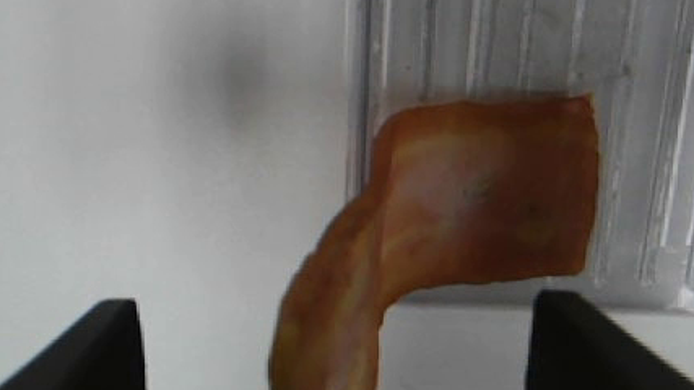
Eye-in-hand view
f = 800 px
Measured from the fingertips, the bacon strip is 7.1 centimeters away.
